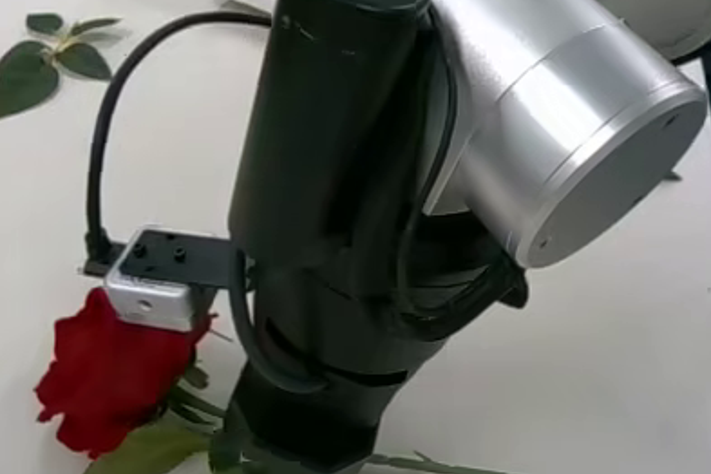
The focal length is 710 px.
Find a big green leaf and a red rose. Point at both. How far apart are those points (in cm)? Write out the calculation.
Big green leaf: at (151, 451), depth ≈ 34.3 cm
Red rose: at (98, 375), depth ≈ 33.0 cm
Difference across the image ≈ 4.5 cm
Depth difference = 34.3 - 33.0 = 1.3 cm
Straight-line distance = √(difference across the image² + depth difference²) = √(4.5² + 1.3²) = 4.7 cm
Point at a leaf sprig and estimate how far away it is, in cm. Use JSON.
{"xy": [26, 75], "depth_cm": 58.9}
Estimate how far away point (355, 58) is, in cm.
17.8
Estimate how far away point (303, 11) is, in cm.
17.6
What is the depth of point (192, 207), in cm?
51.2
